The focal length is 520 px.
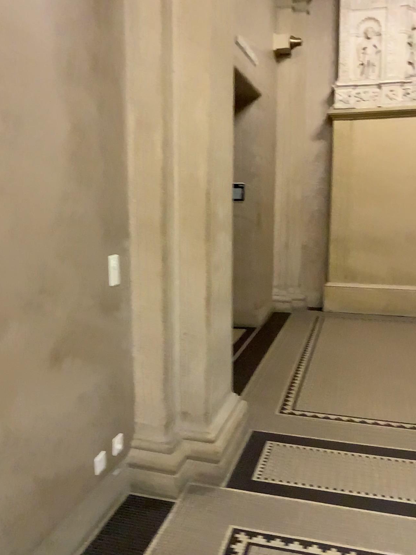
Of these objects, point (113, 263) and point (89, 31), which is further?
point (113, 263)

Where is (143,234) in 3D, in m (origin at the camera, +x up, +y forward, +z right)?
(0.22, 2.58, -0.32)

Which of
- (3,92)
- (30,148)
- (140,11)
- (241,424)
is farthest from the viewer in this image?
(241,424)

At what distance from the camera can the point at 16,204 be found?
5.73 ft

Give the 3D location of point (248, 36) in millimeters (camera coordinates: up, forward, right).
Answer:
(1839, 3945, 308)

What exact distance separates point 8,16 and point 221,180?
149 centimetres

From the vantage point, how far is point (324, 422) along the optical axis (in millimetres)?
3538

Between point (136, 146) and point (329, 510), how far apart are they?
198 centimetres

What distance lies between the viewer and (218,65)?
279 centimetres

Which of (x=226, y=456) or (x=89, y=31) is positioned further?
(x=226, y=456)

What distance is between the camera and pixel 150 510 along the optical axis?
99.7 inches

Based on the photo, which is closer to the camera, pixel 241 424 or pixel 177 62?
pixel 177 62

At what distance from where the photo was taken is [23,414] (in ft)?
6.02

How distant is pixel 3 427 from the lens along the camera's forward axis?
5.69 ft

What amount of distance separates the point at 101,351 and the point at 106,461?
0.54 meters

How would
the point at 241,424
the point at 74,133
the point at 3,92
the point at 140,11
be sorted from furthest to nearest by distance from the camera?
the point at 241,424 > the point at 140,11 > the point at 74,133 > the point at 3,92

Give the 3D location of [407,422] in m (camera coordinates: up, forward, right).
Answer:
(-0.97, 3.51, 1.33)

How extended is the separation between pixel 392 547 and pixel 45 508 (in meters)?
1.46

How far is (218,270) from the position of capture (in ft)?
9.84

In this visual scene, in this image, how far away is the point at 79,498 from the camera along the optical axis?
226 centimetres

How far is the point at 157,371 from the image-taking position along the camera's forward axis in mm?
2731

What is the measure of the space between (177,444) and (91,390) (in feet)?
2.28

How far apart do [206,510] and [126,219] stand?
147 cm
